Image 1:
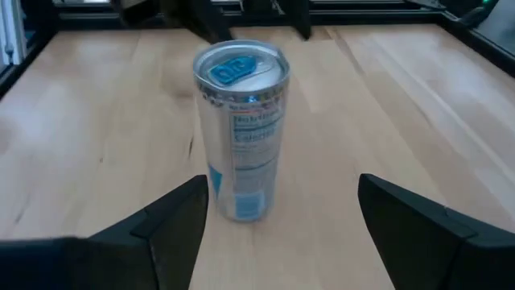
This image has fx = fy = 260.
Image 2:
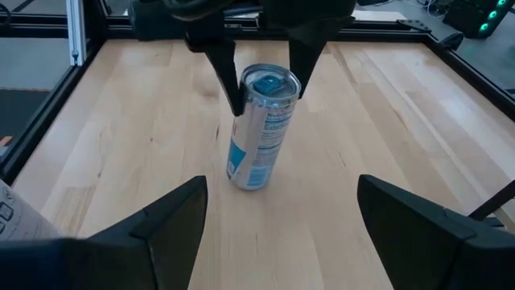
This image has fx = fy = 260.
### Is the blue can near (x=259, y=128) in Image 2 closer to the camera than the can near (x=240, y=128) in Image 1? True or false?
false

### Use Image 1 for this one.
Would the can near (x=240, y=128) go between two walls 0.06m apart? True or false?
true

